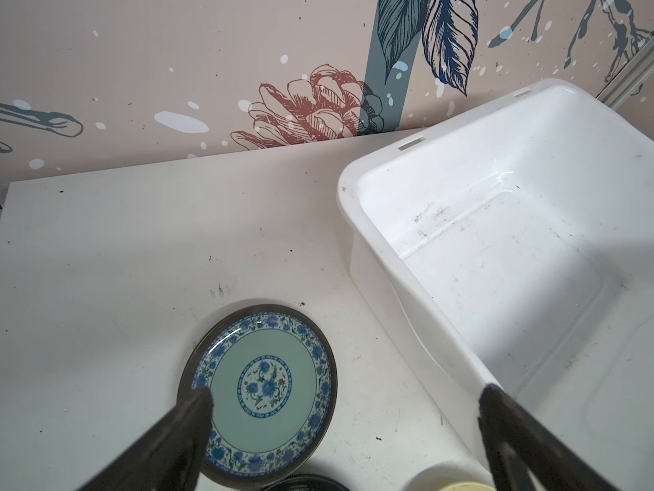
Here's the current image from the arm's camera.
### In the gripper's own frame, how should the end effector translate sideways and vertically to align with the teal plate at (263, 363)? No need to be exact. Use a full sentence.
To line the gripper up with the teal plate at (263, 363) in its own frame, it should move 3 inches to the left and 6 inches down.

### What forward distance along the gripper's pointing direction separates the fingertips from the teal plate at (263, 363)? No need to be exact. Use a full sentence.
Ignoring sideways offset, the teal plate is ahead of the fingertips along the gripper's pointing direction by 6 inches.

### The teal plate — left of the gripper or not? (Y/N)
Y.

